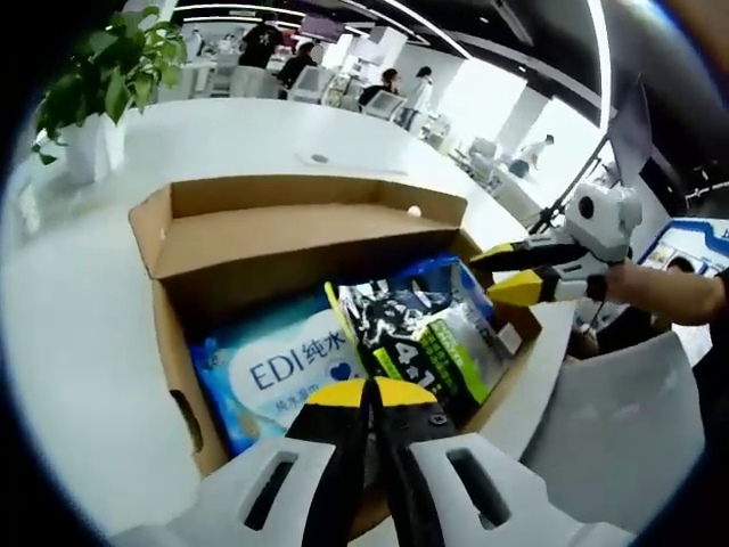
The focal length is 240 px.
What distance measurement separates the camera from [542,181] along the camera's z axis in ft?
11.612

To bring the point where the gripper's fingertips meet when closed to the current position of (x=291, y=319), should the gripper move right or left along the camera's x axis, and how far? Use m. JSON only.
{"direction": "left", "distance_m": 0.059}

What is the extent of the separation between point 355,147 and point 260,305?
21.60 inches

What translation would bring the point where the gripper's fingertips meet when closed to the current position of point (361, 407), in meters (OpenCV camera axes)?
(-0.002, 0.002, -0.040)

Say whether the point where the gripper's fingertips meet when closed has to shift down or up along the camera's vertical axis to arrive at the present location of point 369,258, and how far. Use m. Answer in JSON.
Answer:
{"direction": "up", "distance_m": 0.063}

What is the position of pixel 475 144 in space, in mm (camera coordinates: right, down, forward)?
(1962, -2449, 3833)

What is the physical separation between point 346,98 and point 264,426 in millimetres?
3774

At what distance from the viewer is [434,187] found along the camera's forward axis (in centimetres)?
59.7

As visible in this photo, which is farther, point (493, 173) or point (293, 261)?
point (493, 173)

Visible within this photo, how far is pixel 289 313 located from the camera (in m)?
0.176

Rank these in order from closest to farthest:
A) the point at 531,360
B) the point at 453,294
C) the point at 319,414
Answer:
the point at 319,414, the point at 453,294, the point at 531,360

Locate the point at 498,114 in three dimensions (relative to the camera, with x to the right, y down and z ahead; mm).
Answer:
(2631, -3308, 3740)

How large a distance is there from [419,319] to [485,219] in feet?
1.833

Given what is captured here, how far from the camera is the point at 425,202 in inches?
12.12

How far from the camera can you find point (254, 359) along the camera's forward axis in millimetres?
146

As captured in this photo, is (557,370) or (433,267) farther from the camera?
(557,370)

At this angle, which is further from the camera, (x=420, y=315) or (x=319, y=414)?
(x=420, y=315)

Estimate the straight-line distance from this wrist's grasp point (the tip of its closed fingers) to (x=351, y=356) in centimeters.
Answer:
5.1

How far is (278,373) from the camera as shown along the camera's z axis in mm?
147

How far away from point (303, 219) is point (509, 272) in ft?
1.404

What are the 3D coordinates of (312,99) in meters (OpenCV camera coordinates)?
(-0.665, -1.922, 2.123)

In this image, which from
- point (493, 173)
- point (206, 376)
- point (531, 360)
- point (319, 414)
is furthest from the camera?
point (493, 173)

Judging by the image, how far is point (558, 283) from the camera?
0.158 meters

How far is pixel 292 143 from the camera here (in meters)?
0.465

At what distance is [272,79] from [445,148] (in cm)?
355.3

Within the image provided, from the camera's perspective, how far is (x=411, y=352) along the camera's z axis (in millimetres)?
147

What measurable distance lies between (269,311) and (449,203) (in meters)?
0.238
